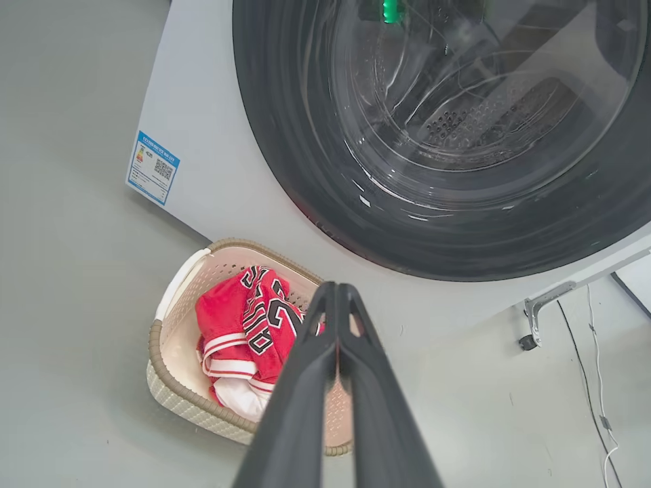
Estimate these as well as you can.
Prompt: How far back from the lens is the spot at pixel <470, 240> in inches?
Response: The distance from the camera to the spot at pixel <470, 240> comes out to 15.1 inches.

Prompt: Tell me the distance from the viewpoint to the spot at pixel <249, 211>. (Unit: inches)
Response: The camera sees the spot at pixel <249, 211> at a depth of 19.6 inches.

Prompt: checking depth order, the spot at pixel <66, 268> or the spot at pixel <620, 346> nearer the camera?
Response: Between the spot at pixel <66, 268> and the spot at pixel <620, 346>, the one closer to the camera is the spot at pixel <66, 268>.

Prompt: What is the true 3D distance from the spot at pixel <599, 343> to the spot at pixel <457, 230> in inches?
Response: The distance of the spot at pixel <599, 343> from the spot at pixel <457, 230> is about 65.9 inches.

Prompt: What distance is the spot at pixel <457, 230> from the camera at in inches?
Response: Judging by eye, the spot at pixel <457, 230> is 15.2 inches from the camera.

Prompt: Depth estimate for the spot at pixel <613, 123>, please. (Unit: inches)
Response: The camera sees the spot at pixel <613, 123> at a depth of 11.9 inches.

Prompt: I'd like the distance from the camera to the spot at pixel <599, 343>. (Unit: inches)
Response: Measured from the camera, the spot at pixel <599, 343> is 59.1 inches away.

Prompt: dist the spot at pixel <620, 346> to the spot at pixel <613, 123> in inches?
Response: The 3D distance between the spot at pixel <620, 346> and the spot at pixel <613, 123> comes to 77.5 inches.

